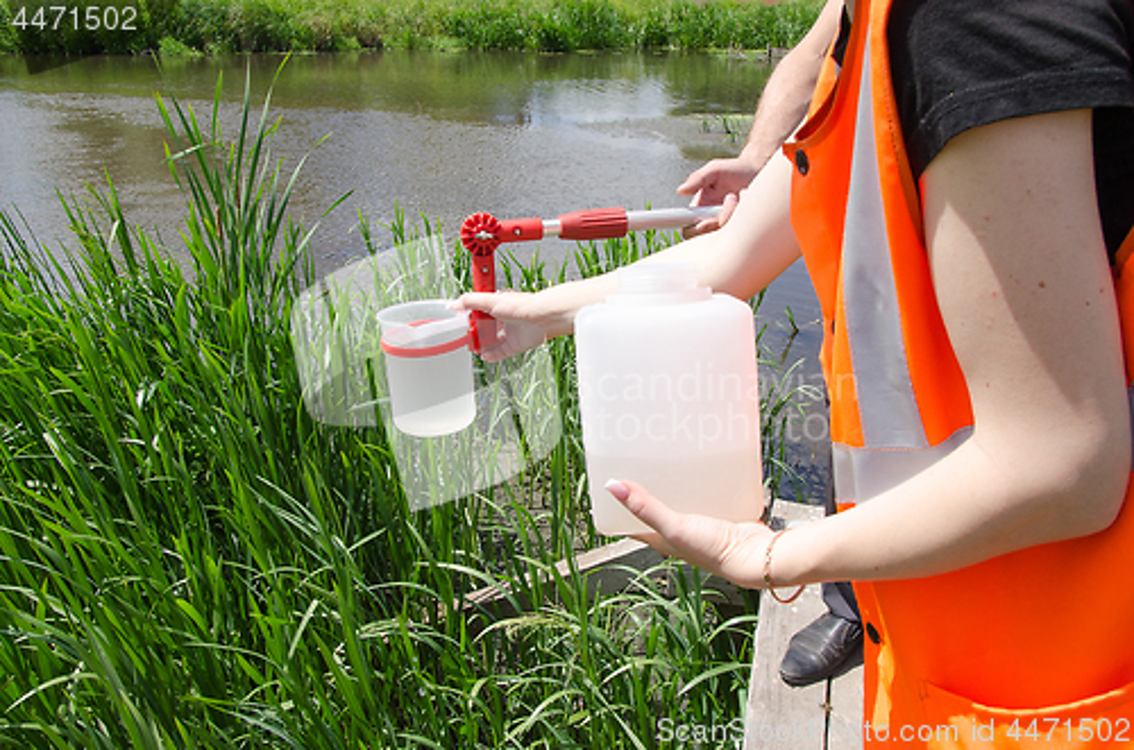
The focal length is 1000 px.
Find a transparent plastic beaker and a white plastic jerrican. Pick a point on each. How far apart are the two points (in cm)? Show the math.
Transparent plastic beaker: at (427, 368), depth ~ 108.5 cm
White plastic jerrican: at (670, 397), depth ~ 91.2 cm
Difference in the image plane ~ 24.8 cm
Depth difference = 108.5 - 91.2 = 17.3 cm
Total distance = sqrt(difference in the image plane**2 + depth difference**2) = sqrt(24.8**2 + 17.3**2) = 30.2 cm
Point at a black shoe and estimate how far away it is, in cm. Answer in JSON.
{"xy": [822, 651], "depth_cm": 141.8}
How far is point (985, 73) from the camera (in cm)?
62.6
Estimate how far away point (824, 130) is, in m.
0.758
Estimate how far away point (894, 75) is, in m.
0.676
